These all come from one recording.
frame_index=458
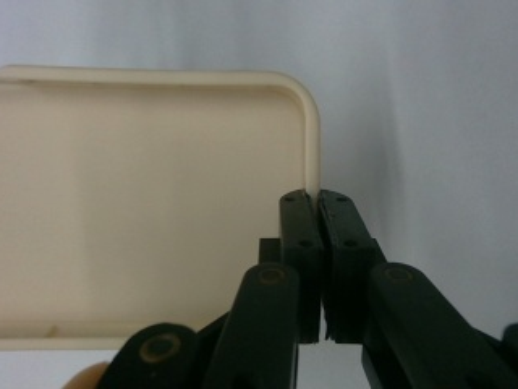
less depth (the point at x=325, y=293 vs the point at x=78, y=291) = The point at x=325, y=293
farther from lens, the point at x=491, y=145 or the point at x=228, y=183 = The point at x=491, y=145
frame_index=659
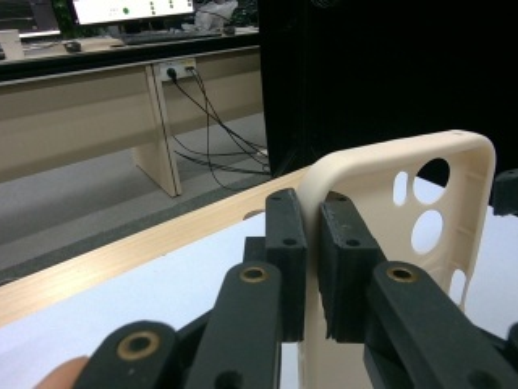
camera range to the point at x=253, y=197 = 57.8 cm
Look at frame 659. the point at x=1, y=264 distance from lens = 149.2 cm
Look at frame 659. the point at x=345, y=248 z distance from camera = 7.4 cm
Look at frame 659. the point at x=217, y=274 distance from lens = 40.0 cm
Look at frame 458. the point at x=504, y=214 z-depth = 12.2 cm
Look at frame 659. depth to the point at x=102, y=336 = 33.6 cm
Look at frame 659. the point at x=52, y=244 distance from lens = 160.5 cm
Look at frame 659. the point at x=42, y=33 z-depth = 156.1 cm
